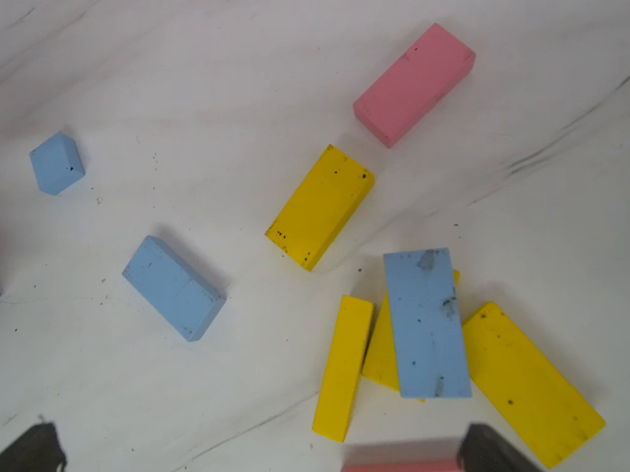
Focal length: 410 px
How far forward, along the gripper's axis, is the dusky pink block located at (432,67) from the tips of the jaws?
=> 17.1 cm
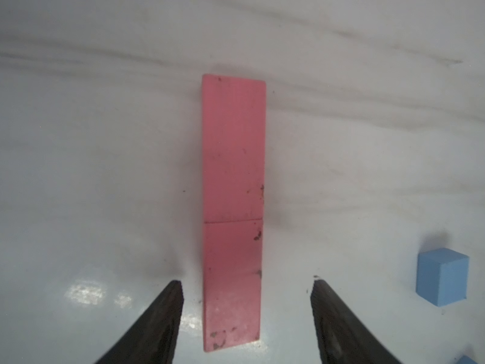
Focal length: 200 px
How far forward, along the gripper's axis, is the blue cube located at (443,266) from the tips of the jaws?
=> 3.4 cm
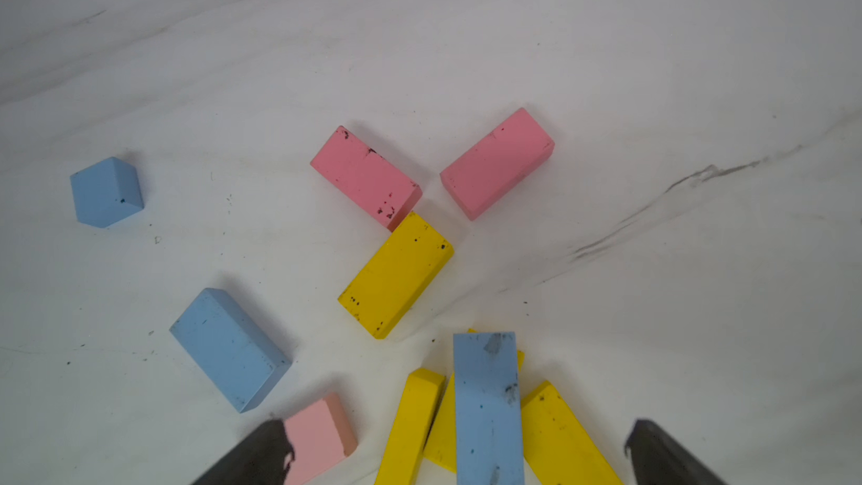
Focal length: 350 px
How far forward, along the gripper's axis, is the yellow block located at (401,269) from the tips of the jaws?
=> 10.0 cm
